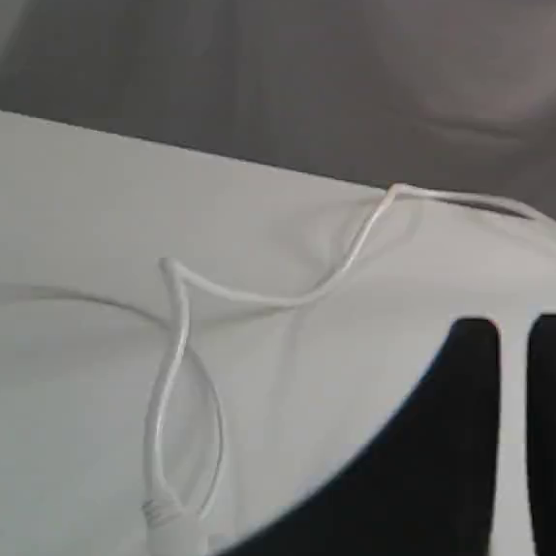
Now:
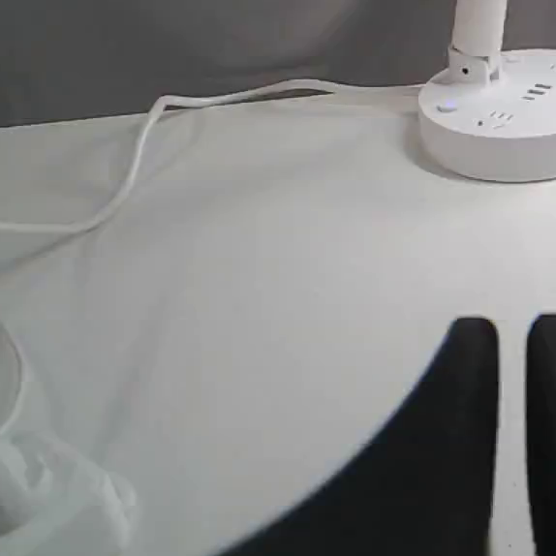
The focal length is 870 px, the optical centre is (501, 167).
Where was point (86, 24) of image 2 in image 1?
[324, 43]
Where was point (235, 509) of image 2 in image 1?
out of view
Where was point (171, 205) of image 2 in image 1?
[375, 302]
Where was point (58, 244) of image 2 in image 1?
[272, 310]
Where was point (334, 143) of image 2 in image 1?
[531, 283]
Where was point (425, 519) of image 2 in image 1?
on the gripper
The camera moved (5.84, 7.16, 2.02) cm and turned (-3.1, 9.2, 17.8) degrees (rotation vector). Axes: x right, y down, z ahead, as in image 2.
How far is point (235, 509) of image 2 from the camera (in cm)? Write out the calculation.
Match in image 1: out of view, so can't triangulate
Estimated depth ≈ 34.0 cm
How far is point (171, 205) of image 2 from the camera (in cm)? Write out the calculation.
Match in image 1: (375, 302)
Lens distortion: small
Without the rotation = (375, 302) rotated by (3.1, -9.2, -17.8) degrees = (274, 313)
Disparity in y = 313 - 205 = 108 px
Pixels from centre = 313 - 167 = 146 px
Depth = (focal length × move down - pixels from centre × move ahead) / disparity = (870 × 7.16 - 146 × 2.02) / 108 = (6229.2 - 294.92) / 108 = 5934.28 / 108 = 54.9 cm
